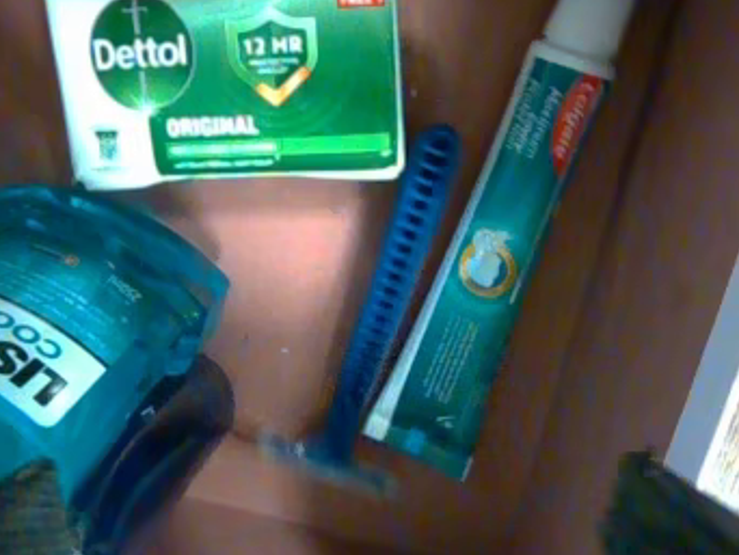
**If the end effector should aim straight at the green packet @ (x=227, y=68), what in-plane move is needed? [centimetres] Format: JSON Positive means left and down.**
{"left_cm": 2.7, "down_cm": -3.6}

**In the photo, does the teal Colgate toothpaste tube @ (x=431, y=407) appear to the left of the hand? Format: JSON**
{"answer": false}

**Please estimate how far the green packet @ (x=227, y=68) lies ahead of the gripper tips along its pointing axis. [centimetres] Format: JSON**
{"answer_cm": 10.0}

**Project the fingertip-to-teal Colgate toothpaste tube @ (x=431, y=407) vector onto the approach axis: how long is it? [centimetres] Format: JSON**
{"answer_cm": 9.7}

